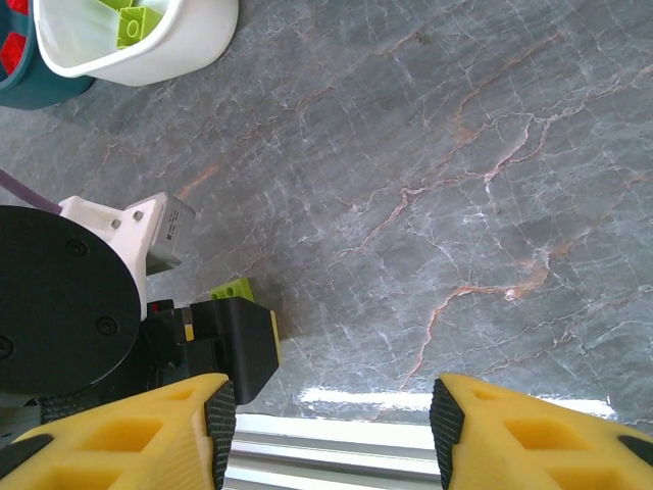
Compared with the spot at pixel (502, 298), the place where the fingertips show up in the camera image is lower.
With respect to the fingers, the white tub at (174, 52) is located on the left.
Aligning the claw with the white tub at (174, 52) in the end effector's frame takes 10.8 cm to the left and 7.0 cm up.
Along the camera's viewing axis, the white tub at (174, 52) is 27.4 cm out.
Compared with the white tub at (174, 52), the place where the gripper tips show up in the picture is lower.
